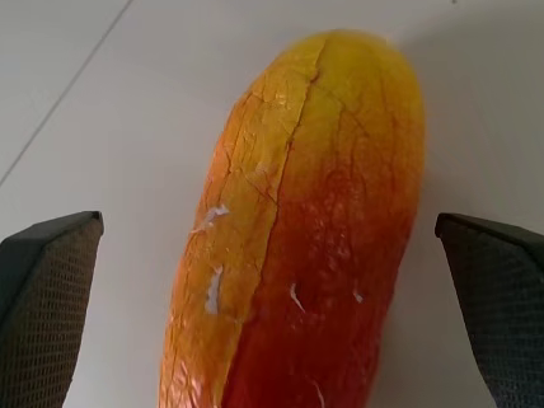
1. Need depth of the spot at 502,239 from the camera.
Around 3.3 in.
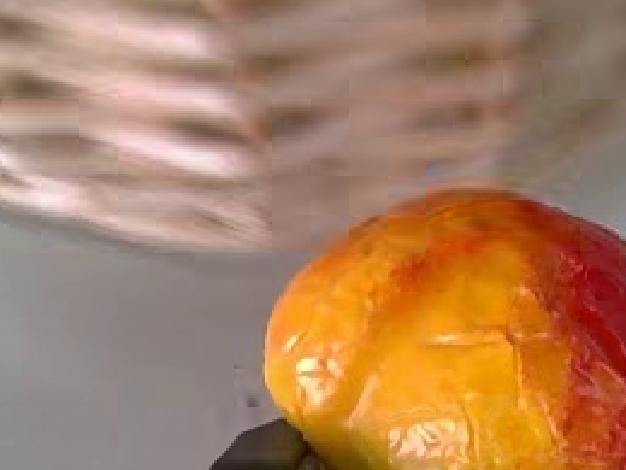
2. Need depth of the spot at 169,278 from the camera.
Around 6.7 in.
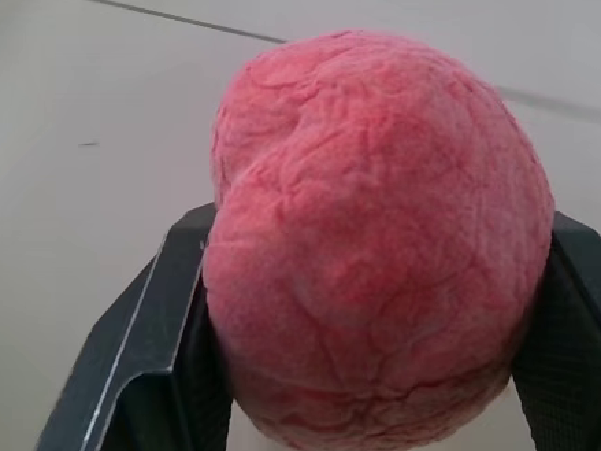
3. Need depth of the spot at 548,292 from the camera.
Around 2.7 in.
